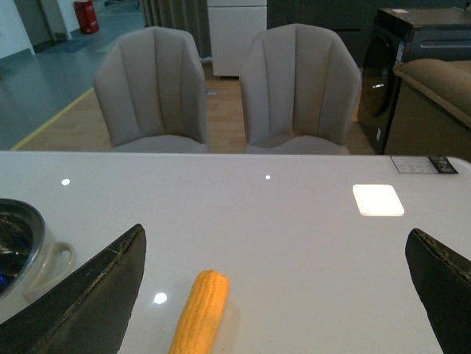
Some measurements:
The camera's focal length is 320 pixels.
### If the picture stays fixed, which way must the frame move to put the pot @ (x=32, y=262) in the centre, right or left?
Left.

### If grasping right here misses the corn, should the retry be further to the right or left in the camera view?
Left.

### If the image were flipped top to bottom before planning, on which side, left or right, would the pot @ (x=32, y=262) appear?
Left.

